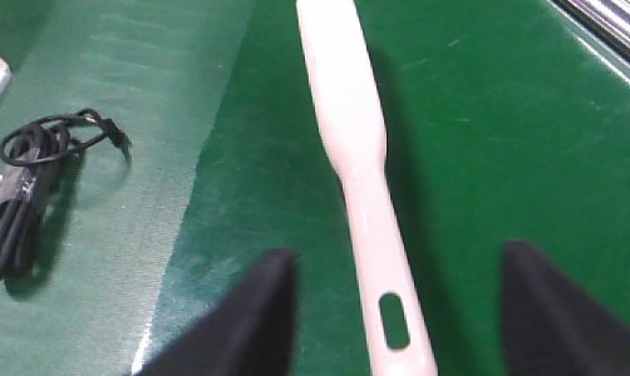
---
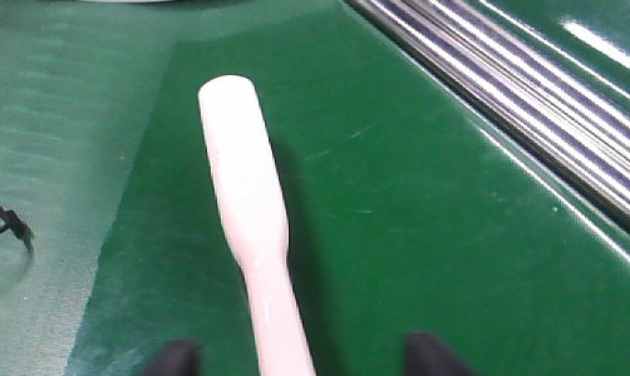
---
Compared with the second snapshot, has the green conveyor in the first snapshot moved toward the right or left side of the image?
Right

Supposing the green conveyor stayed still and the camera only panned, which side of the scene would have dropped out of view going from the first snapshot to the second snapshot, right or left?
Left

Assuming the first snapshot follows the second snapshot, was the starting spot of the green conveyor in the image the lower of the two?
Yes

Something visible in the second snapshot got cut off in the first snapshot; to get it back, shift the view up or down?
Up

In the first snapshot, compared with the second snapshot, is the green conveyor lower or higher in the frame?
Higher

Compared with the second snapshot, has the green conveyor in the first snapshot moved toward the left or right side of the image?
Right

